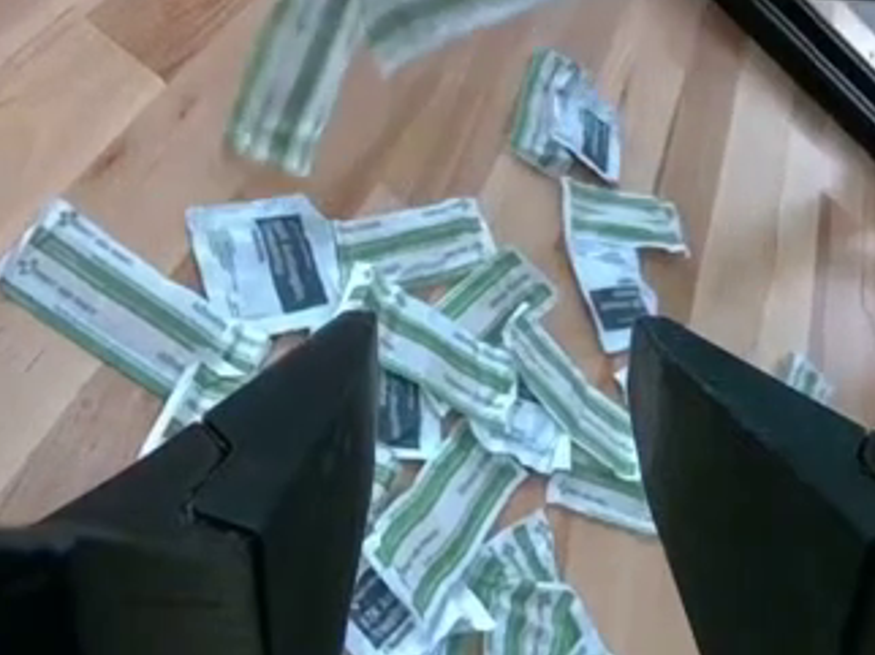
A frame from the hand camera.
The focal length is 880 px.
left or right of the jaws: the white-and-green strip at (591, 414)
Pretty sure it's right.
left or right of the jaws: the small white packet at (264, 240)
Pretty sure it's left.
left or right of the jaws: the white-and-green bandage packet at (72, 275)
Pretty sure it's left.
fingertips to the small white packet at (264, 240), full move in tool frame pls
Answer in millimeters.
It's 72 mm left, 64 mm down and 207 mm forward in the gripper's frame.
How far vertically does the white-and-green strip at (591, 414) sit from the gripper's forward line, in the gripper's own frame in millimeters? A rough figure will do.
About 154 mm down.
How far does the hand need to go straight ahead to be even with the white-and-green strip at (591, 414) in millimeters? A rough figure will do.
Estimated 232 mm.
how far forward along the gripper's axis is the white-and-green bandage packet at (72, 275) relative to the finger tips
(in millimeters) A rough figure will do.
161 mm forward.
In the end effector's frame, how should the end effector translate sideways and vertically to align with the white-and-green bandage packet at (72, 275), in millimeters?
Shift 126 mm left and 58 mm down.
